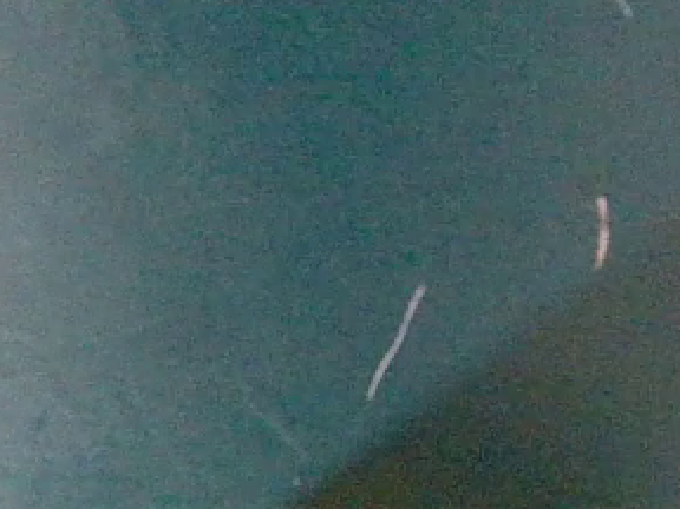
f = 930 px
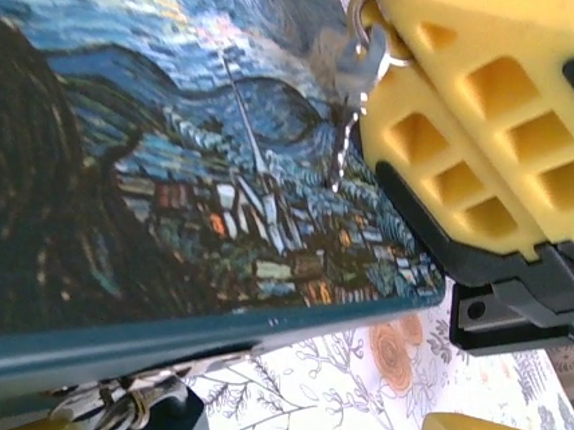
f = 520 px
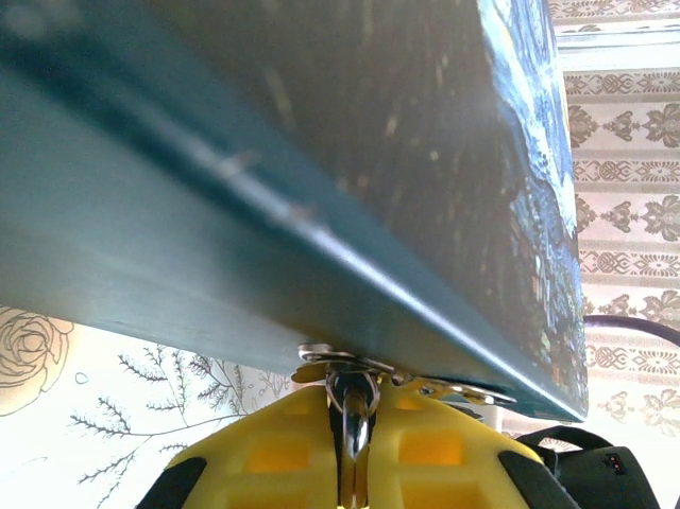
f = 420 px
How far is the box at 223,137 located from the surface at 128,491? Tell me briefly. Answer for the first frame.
Just about 2.5 cm.
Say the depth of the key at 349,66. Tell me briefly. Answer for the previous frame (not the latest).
10.4 cm, roughly.
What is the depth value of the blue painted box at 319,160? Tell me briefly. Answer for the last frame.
Depth: 3.5 cm.
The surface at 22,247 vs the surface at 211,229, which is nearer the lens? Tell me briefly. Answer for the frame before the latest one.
The nearer one is the surface at 22,247.
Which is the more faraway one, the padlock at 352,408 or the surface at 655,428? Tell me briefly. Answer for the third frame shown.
The surface at 655,428 sits farther back.
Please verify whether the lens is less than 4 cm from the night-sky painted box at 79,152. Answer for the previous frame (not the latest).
no
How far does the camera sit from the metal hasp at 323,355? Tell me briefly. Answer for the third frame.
Estimated at 7.5 cm.
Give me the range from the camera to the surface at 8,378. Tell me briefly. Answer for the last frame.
Somewhere near 8.6 cm.
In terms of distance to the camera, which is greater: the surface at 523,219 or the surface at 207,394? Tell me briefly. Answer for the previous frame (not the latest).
The surface at 207,394 is further.
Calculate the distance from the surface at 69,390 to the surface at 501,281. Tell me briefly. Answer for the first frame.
They're about 2.9 cm apart.
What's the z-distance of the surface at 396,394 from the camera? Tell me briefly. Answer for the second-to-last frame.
25.0 cm or so.
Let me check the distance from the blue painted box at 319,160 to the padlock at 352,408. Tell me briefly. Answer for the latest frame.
Roughly 5.2 cm.
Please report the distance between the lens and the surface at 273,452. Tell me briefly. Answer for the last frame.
Somewhere near 7.1 cm.
